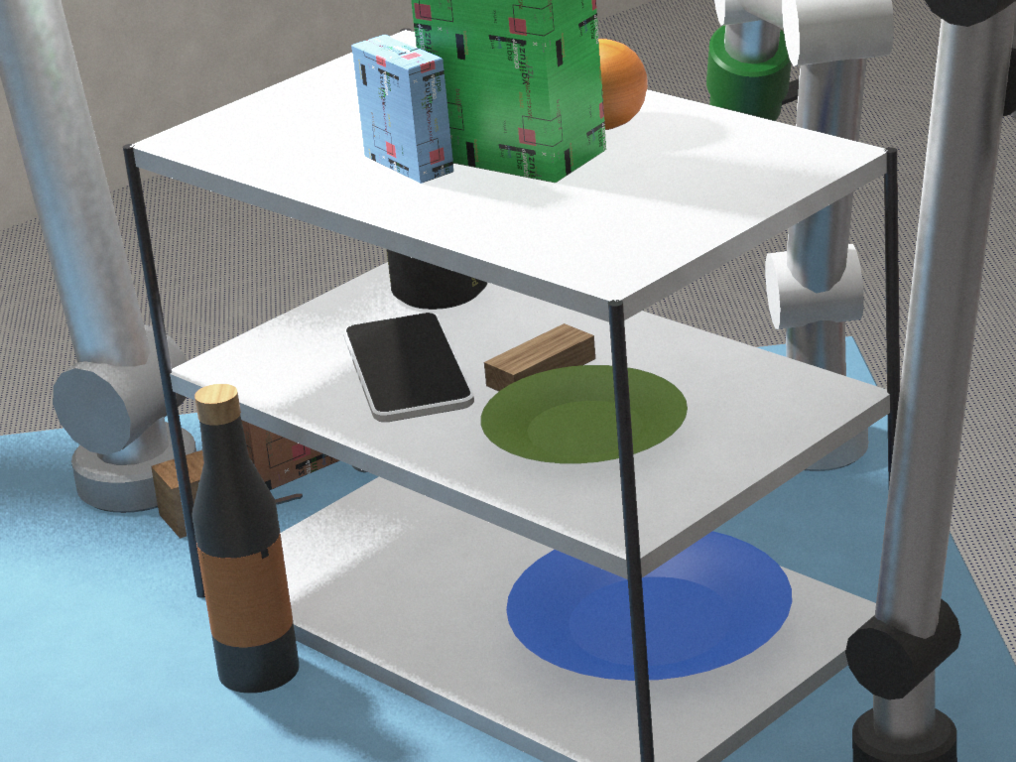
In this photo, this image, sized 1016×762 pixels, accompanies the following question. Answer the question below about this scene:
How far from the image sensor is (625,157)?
1.675 meters

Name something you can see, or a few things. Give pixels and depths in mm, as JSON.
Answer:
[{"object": "phone", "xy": [408, 367], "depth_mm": 1808}, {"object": "bottle", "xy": [240, 554], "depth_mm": 1761}]

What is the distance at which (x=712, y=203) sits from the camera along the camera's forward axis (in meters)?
1.594

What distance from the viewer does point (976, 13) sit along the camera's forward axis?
1357 mm

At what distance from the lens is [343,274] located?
14.488 ft

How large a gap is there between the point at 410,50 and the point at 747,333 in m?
2.467

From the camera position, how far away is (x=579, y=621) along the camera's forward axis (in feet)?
6.002

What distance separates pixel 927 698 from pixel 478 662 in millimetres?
342

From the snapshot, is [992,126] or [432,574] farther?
[432,574]

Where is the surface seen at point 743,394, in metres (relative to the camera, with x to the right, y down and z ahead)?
(0.165, 0.009, 1.746)

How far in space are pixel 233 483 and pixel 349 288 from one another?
0.263m

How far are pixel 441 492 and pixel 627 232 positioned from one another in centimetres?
23.2

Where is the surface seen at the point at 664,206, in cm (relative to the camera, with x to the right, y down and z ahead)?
(10.0, -11.1, 159.7)

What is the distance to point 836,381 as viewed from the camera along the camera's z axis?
175.2cm

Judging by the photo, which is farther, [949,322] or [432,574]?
[432,574]

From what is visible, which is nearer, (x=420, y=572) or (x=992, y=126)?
(x=992, y=126)

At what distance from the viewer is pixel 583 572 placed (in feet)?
6.154

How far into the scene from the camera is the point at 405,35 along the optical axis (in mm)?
1930
